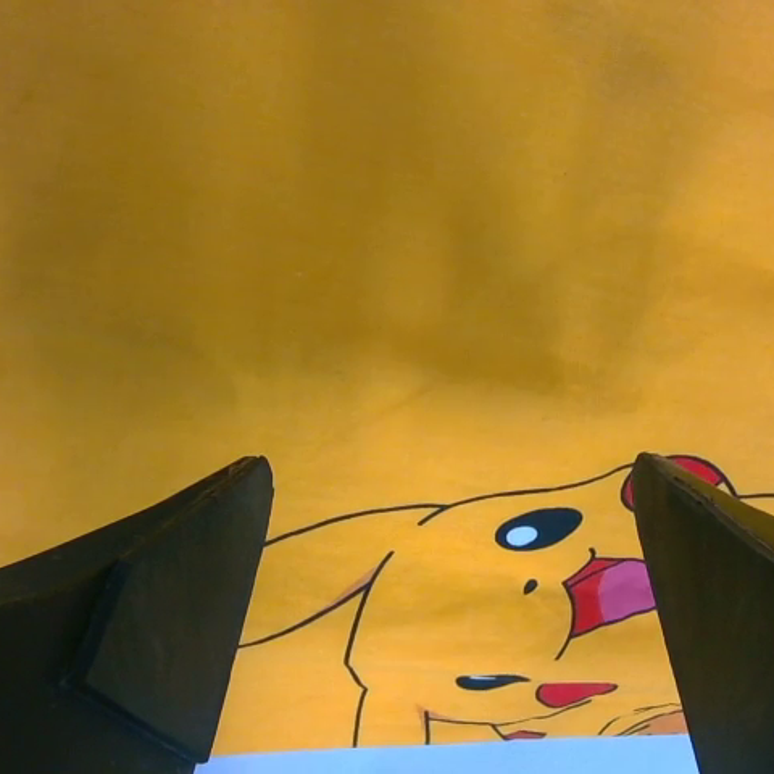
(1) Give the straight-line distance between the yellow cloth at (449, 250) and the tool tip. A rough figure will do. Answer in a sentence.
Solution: The straight-line distance between the gripper tips and the yellow cloth is 52 millimetres.
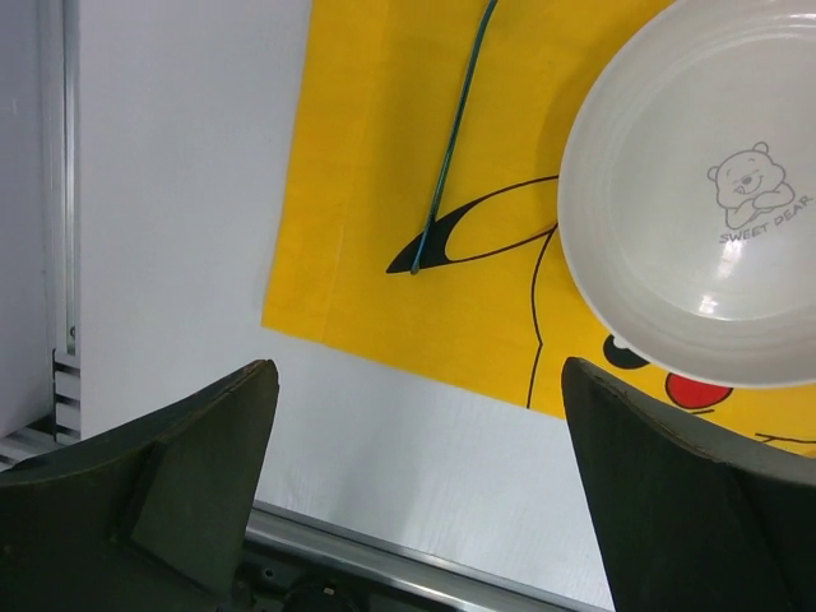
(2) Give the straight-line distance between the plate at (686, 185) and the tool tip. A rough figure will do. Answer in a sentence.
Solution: The straight-line distance between the gripper tips and the plate is 196 millimetres.
